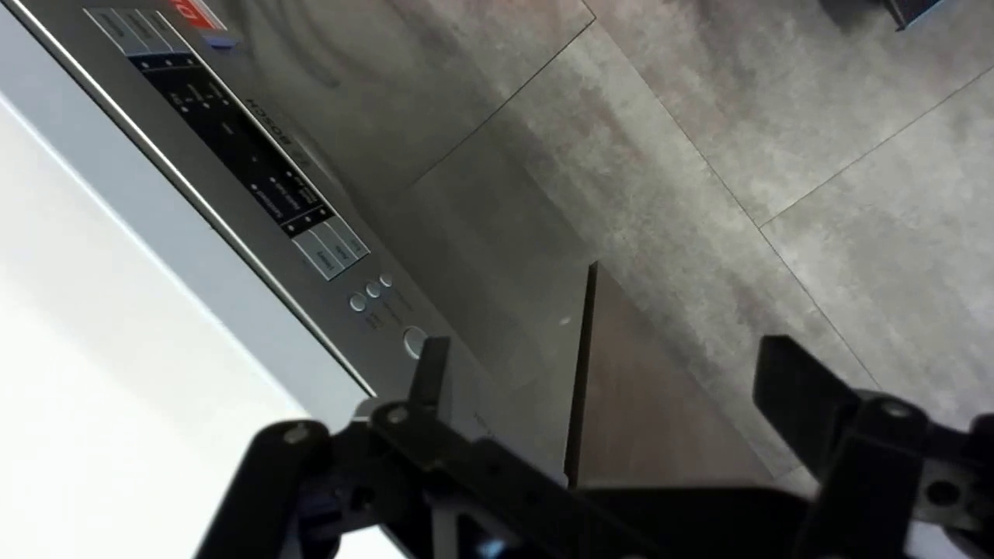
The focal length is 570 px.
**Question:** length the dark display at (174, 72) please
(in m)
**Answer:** I'd guess 0.121 m.

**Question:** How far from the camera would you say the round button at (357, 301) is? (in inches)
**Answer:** Maybe 12.5 in.

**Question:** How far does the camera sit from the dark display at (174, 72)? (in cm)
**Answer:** It's 30.8 cm away.

